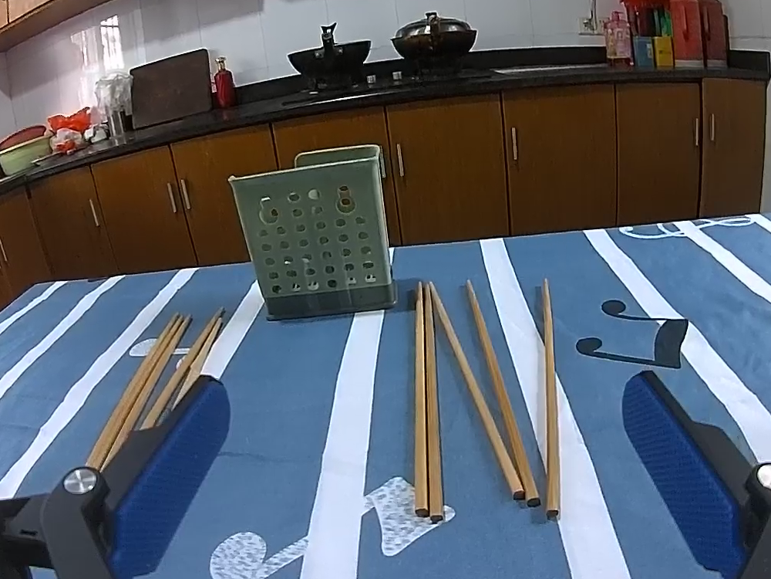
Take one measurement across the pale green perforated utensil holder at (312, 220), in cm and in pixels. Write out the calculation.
Actual size ≈ 12.7 cm
Edge pixels: (246, 242), (385, 225)
Size in the image = sqrt((385 - 246)^2 + (242 - 225)^2) = 140 px
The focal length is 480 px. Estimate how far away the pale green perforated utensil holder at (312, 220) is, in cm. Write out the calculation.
Distance from the camera = focal length * actual size / size in the image = 480 * 12.7 / 140 = 43.5 cm
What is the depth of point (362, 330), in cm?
40.6
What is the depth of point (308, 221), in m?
0.400
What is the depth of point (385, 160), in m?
1.515
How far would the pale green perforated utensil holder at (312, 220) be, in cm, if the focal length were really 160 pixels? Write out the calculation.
Distance from the camera = focal length * actual size / size in the image = 160 * 12.7 / 140 = 14.5 cm
